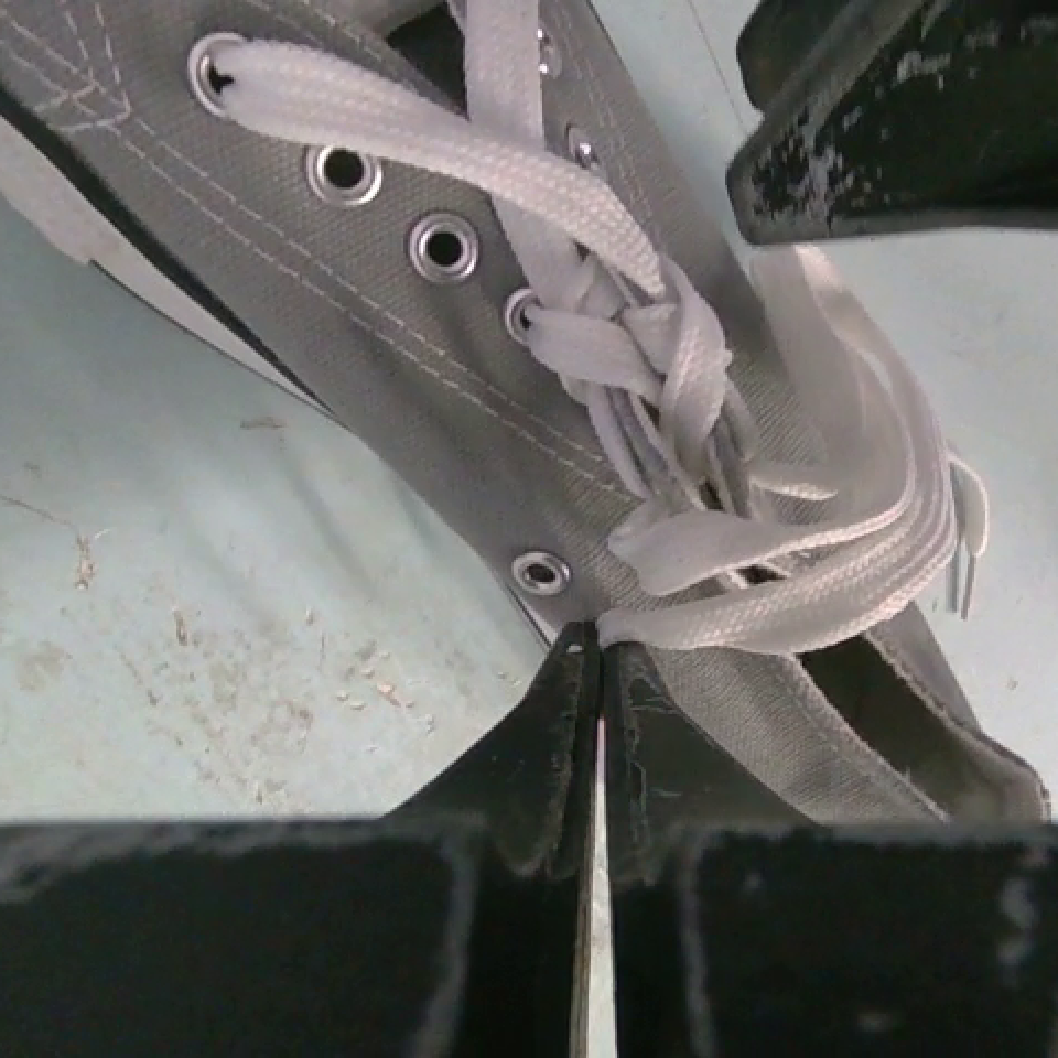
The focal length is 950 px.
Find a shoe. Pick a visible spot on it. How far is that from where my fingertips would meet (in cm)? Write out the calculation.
Where the fingertips would meet: at (601, 644), depth ≈ 14.9 cm
Shoe: at (419, 232), depth ≈ 12.2 cm
Forward = object depth - fingertip depth = 12.2 - 14.9 = -2.7 cm
Right of the fingertips ≈ -2.3 cm
Down from the fingertips ≈ -5.6 cm
Total distance = √(forward² + right² + down²) = √((-2.7)² + (-2.3)² + (-5.6)²) = 6.6 cm
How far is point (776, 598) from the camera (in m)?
0.131
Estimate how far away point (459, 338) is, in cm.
12.8
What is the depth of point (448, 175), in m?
0.120
